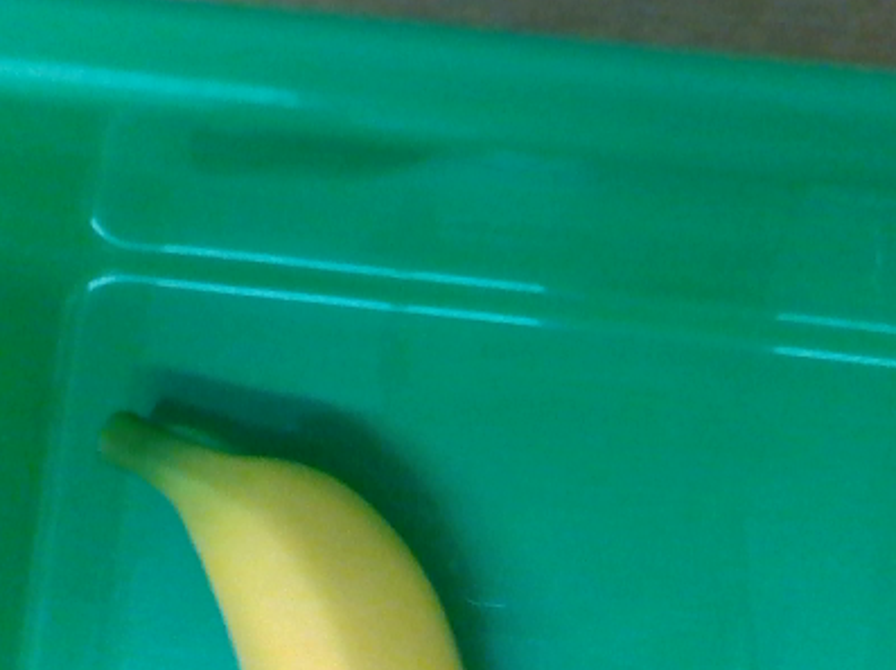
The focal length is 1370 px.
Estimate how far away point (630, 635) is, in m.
0.269
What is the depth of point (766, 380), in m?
0.266
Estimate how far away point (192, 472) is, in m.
0.249
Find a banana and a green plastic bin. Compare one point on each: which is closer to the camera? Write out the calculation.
Banana: pixel (339, 630), depth ≈ 23.8 cm
Green plastic bin: pixel (759, 389), depth ≈ 26.6 cm
Compare the depths: 23.8 < 26.6
Closer to the camera: banana
